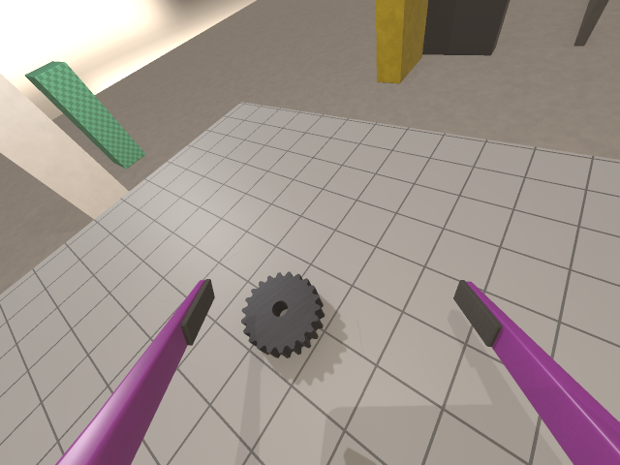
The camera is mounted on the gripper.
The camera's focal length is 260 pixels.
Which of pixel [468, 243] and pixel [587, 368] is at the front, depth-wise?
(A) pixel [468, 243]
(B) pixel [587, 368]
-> B
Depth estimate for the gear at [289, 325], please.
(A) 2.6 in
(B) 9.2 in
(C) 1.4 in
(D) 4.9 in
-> D
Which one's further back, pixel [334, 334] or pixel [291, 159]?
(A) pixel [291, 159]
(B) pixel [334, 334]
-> A
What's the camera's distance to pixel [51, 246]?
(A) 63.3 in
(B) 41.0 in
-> A
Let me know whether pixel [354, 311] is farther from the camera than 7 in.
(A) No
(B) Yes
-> A
